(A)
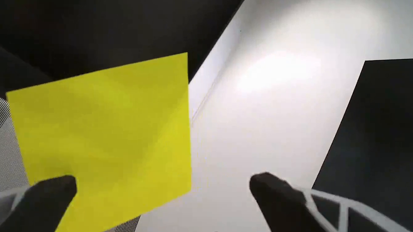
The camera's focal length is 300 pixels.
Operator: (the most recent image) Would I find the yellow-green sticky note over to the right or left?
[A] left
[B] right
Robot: [A]
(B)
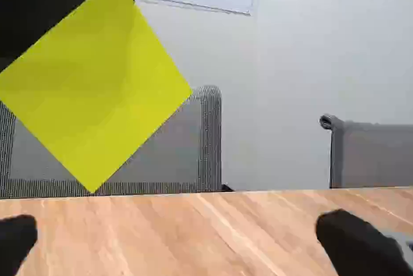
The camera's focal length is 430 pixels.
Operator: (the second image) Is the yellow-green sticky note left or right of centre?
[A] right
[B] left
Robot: [B]
